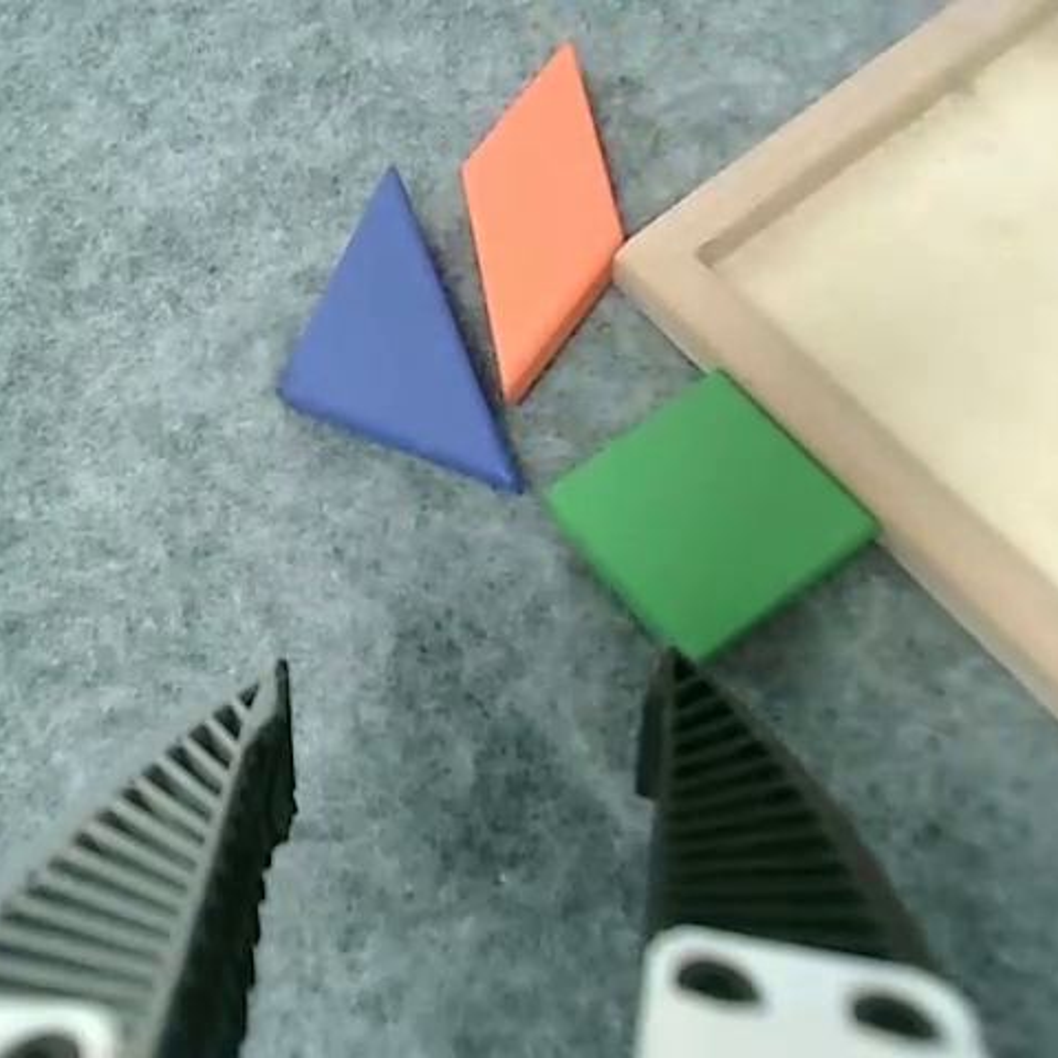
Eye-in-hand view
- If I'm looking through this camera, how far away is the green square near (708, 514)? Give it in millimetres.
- 153 millimetres
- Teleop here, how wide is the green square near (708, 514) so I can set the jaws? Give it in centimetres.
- 3.7 centimetres
